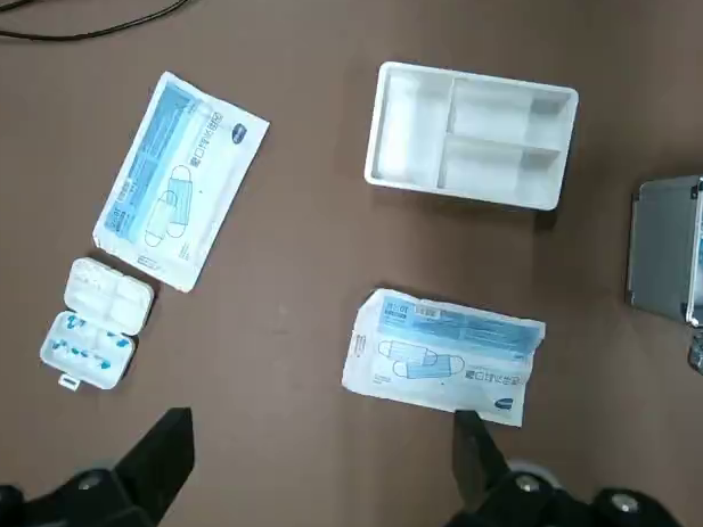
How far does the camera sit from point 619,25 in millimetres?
542

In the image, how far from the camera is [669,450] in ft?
1.927

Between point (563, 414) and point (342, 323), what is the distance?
1.054 feet

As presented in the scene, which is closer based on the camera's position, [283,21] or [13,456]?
[283,21]

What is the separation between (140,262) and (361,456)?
1.298ft

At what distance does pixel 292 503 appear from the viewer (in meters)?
0.609

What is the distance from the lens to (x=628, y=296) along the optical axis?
56.9 cm

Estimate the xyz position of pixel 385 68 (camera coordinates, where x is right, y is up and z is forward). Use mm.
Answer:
(40, 230, 525)

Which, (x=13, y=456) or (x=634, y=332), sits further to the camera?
(x=13, y=456)

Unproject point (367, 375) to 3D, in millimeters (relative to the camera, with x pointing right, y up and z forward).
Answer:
(21, -147, 581)

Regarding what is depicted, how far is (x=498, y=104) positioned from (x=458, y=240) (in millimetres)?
177

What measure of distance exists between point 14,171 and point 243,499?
21.30 inches

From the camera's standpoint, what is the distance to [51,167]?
577 mm

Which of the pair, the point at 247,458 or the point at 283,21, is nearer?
the point at 283,21

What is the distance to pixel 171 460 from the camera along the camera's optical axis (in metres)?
0.123

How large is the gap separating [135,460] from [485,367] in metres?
0.524

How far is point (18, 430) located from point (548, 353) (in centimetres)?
73.9

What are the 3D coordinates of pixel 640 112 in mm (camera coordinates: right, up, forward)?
(360, 188, 550)

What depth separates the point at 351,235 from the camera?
0.574m

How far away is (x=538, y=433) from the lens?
0.590m

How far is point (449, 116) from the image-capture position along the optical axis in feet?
1.808
